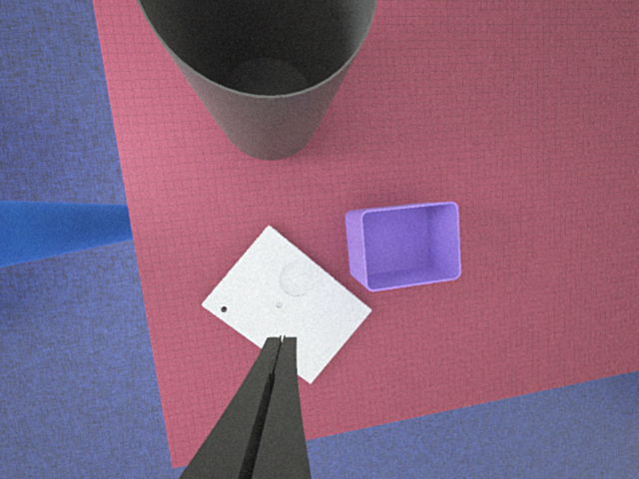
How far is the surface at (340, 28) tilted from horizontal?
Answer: 90°
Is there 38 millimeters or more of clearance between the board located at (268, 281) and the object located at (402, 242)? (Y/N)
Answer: N
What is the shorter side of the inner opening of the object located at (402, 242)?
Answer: 94 millimeters
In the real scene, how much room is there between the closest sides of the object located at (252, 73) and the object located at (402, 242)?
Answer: 106 millimeters
